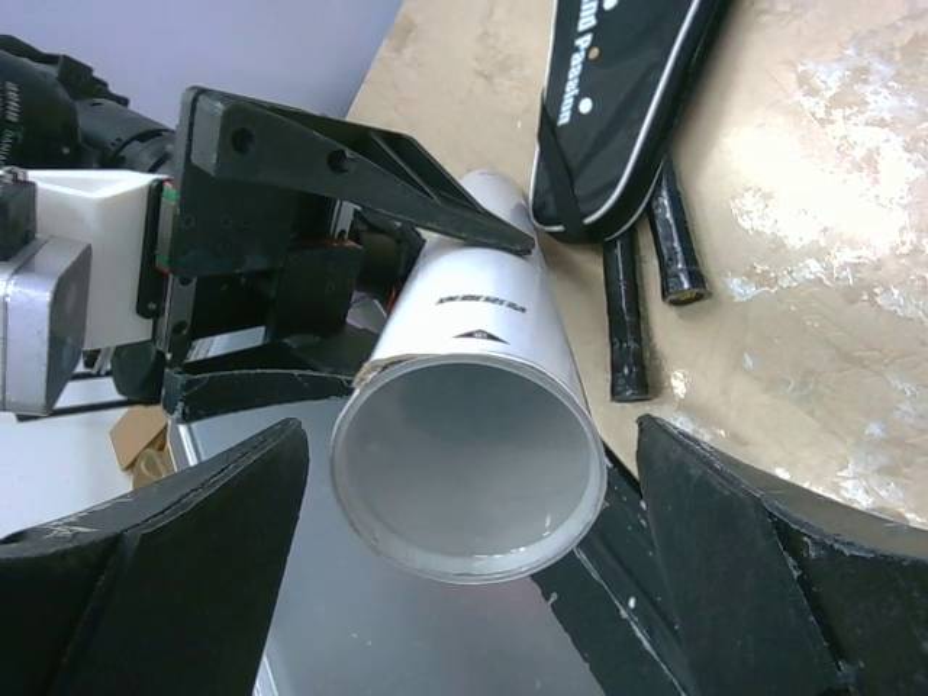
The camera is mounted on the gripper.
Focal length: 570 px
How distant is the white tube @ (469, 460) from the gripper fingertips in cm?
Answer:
~1.5 centimeters
